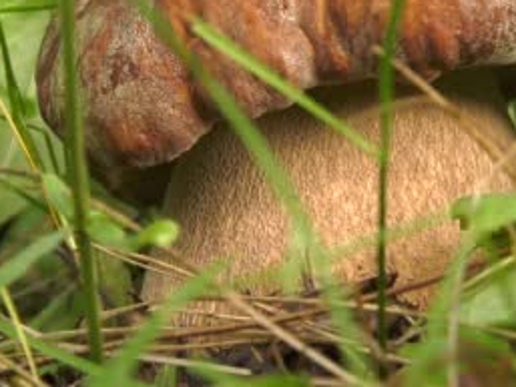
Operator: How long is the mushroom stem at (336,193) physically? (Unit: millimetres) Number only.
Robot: 80
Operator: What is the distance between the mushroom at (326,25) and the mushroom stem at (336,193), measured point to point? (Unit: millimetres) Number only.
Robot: 47
